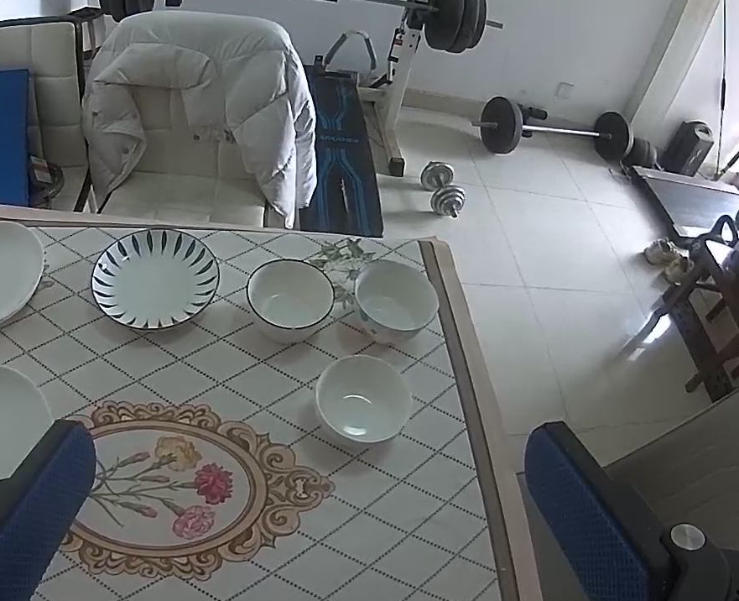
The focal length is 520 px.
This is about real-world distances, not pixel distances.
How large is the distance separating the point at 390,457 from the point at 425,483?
0.05 m

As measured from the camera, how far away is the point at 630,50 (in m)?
2.41

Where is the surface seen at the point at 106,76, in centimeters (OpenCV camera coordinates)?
(-59.9, -51.7, 100.2)

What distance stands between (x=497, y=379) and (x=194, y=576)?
4.263 ft

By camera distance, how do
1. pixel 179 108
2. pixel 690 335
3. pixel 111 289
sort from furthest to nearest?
pixel 690 335
pixel 179 108
pixel 111 289

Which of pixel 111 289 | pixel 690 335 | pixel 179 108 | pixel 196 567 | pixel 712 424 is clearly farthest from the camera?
pixel 690 335

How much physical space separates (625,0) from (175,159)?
2.42 m

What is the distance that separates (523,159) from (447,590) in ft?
7.77

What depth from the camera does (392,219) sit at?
77.85 inches

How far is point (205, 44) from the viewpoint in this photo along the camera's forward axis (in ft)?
3.41

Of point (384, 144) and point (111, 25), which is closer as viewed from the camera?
point (111, 25)

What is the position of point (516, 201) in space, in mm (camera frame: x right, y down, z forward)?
(675, -443, 2265)

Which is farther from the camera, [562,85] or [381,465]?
[562,85]

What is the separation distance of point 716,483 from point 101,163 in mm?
1568

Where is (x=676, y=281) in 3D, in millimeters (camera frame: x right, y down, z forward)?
(1432, -70, 2100)

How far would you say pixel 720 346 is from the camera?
191.4cm

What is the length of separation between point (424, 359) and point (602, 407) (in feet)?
4.01

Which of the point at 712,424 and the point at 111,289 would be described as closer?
the point at 111,289

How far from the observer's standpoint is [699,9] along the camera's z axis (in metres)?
2.09

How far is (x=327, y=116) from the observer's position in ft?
6.53

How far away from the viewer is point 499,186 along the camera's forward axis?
2.30 meters

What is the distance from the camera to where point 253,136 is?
1165mm

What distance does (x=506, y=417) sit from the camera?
1541 millimetres
